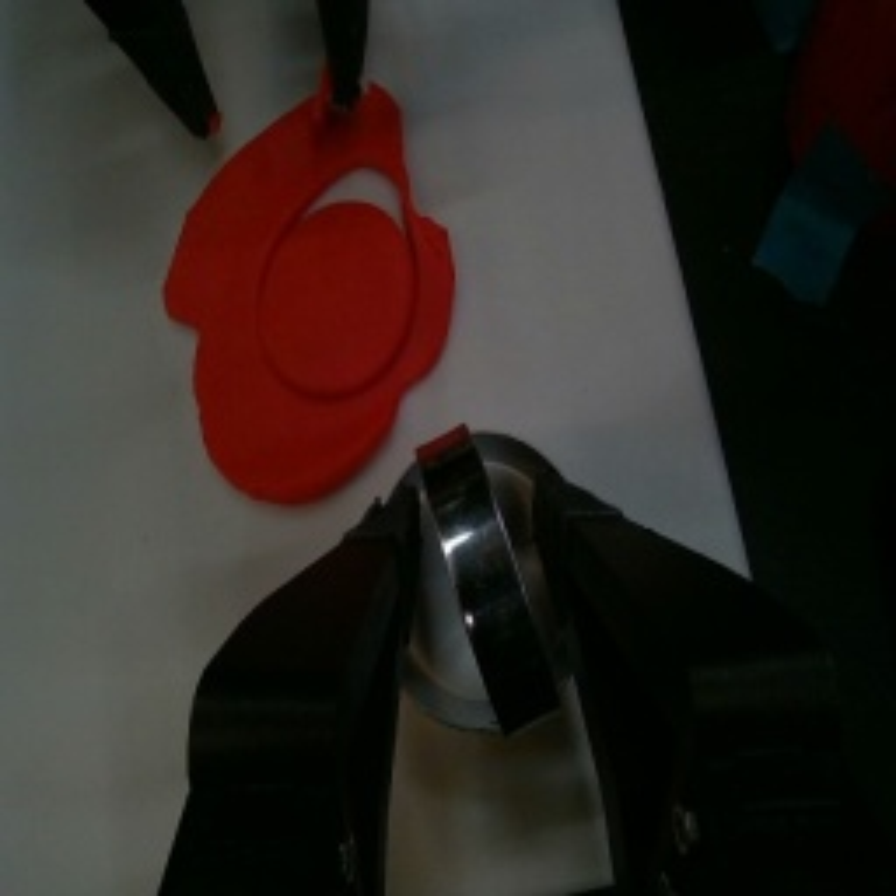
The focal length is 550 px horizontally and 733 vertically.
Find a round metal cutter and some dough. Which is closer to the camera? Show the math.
Round metal cutter: pixel (474, 614), depth ≈ 10.4 cm
Dough: pixel (309, 316), depth ≈ 16.3 cm
Compare the depths: 10.4 < 16.3
Answer: round metal cutter
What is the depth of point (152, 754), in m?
0.15
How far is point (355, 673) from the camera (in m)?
0.08
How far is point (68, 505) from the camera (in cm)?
16.8
